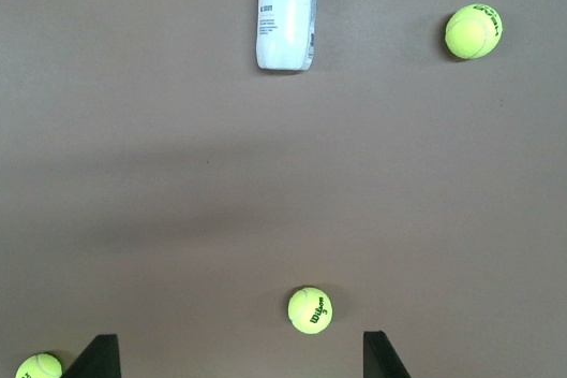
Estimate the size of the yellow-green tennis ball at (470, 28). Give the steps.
True span ~ 6.6 cm
Opposite edges: (455, 13), (491, 49)
Span in the image = sqrt((491 - 455)**2 + (49 - 13)**2) = 51 px
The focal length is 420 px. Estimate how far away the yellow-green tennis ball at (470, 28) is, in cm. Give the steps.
Distance = focal length * true span / span in the image = 420 * 6.6 / 51 = 54.4 cm
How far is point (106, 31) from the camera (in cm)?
57.5
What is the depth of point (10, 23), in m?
0.572
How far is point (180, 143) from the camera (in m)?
0.614
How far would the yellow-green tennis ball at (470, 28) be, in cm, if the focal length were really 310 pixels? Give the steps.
Distance = focal length * true span / span in the image = 310 * 6.6 / 51 = 40.1 cm
